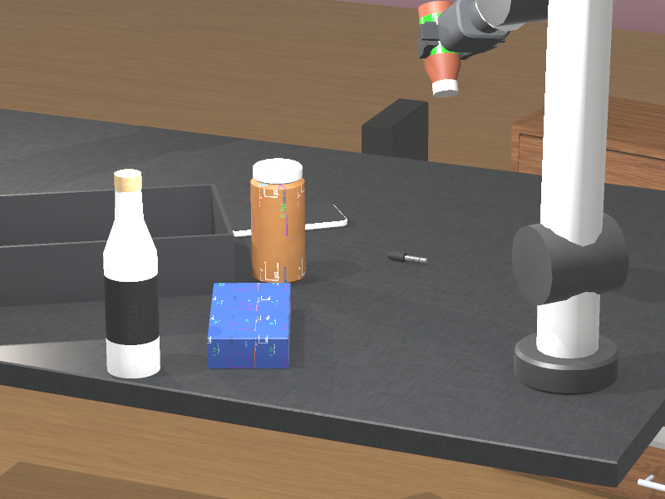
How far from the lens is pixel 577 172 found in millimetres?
2835

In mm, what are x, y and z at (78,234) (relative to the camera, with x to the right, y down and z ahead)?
(-323, -18, 3354)

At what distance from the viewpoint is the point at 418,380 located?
2.943 m

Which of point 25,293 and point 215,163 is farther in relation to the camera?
point 215,163

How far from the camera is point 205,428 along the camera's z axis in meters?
4.919

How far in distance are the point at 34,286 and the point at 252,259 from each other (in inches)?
10.68

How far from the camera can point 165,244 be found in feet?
10.402

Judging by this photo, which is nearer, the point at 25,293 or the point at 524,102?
the point at 25,293

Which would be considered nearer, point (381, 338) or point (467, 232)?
point (381, 338)

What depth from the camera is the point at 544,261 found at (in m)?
2.860

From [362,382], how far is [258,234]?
0.341 meters

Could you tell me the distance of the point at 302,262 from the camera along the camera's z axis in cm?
323.3

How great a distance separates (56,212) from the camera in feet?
10.956

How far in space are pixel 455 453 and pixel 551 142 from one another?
1.146 feet

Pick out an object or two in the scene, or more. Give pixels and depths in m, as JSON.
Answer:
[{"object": "plug", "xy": [405, 257], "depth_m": 3.303}, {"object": "jar", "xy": [278, 221], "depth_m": 3.195}]

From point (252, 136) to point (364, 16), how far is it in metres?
1.237

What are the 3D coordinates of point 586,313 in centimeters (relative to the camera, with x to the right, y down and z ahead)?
(27.9, 7.1, 289.7)

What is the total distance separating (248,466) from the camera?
476.0cm
